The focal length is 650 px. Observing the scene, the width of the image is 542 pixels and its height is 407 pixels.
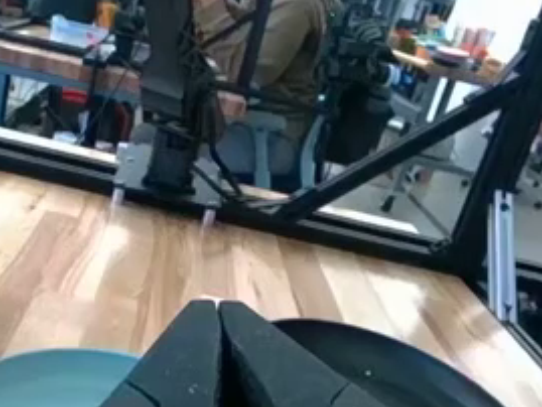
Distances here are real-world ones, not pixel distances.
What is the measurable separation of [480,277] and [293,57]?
3.740ft

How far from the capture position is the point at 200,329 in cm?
9.0

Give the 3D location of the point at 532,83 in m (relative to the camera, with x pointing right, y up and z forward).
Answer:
(0.280, 0.131, 0.769)

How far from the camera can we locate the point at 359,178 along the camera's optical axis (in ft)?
2.581

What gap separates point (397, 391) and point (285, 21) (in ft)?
4.692

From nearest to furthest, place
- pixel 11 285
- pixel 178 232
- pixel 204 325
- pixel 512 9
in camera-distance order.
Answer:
pixel 204 325 → pixel 11 285 → pixel 178 232 → pixel 512 9

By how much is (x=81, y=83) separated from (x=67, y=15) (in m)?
0.571

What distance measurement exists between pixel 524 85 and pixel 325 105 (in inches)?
47.22

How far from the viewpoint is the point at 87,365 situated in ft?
1.320

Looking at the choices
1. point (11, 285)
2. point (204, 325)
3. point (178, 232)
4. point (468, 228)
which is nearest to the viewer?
point (204, 325)

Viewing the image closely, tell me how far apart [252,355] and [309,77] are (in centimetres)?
184.3

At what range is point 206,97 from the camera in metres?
0.721

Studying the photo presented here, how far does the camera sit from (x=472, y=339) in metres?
0.661

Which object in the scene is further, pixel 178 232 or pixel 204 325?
pixel 178 232

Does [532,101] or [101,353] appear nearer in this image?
[101,353]

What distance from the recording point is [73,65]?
167.5 cm

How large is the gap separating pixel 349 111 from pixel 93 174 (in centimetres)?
127.5

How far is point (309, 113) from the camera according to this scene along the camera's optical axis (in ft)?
6.330

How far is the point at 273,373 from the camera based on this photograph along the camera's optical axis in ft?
0.256

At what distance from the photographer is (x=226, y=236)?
2.416 feet

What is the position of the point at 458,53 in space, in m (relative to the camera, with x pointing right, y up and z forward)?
(1.076, 0.881, 4.078)

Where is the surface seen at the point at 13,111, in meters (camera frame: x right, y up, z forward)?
(-0.800, 0.286, 1.934)
